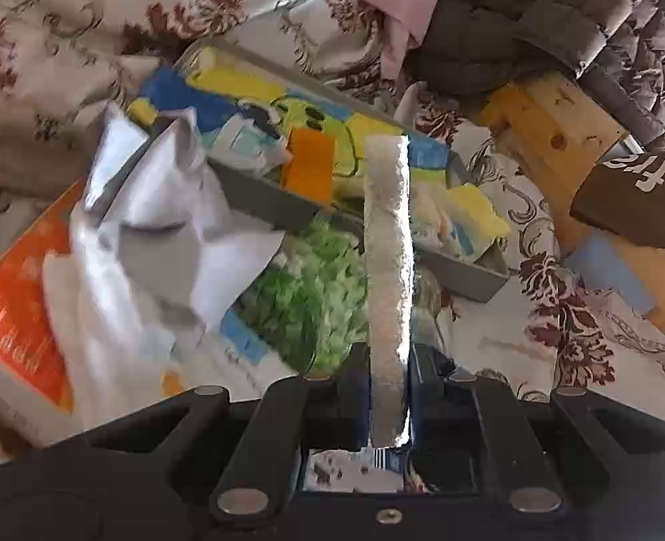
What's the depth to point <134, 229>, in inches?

8.2 inches from the camera.

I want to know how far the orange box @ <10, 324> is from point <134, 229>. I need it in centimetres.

approx 7.0 centimetres

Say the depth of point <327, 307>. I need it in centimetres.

29.2 centimetres, roughly.

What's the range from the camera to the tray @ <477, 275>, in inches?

17.0 inches or so.

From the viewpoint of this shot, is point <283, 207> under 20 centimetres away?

Nope

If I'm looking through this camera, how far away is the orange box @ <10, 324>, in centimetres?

Looks like 16.9 centimetres.

